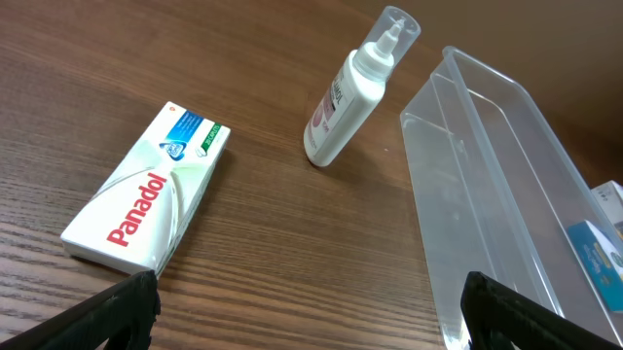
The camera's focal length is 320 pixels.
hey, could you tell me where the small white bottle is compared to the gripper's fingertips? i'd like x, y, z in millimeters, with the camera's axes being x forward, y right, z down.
(140, 32, -93)
